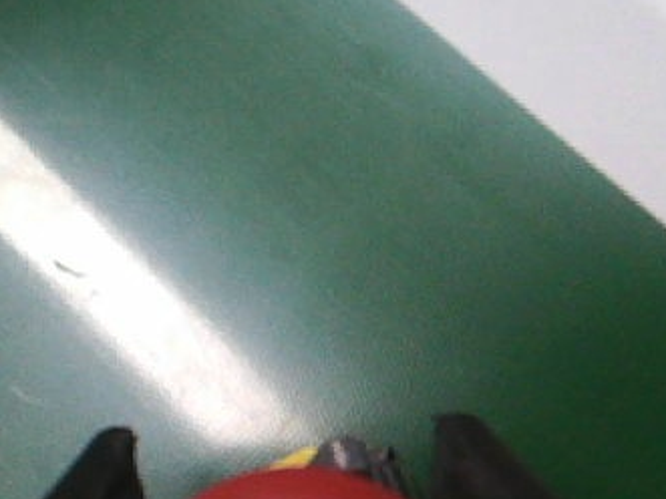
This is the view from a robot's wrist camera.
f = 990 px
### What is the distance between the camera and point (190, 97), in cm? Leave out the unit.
18.3

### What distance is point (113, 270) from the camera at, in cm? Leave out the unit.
17.5

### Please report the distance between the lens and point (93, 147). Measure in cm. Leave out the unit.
18.0

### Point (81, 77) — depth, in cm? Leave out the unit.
18.3

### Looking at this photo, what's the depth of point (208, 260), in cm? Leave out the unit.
17.6

